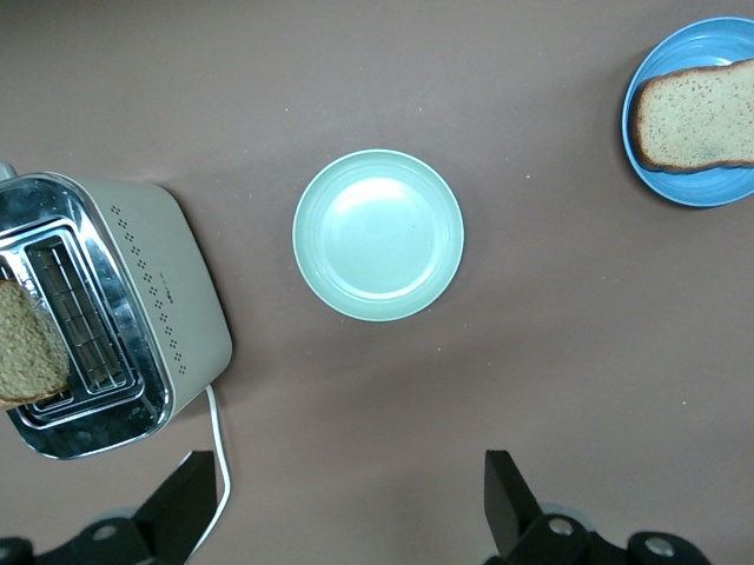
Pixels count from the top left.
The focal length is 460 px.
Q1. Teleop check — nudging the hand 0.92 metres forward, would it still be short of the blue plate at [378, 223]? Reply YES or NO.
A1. NO

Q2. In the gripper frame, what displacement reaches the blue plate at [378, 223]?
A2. right by 0.007 metres, up by 0.105 metres, forward by 0.390 metres

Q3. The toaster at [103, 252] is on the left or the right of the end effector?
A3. left

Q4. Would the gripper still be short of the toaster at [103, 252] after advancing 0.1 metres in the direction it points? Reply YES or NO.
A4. YES

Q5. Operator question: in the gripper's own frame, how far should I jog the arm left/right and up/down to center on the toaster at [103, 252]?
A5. left by 0.223 metres, up by 0.072 metres

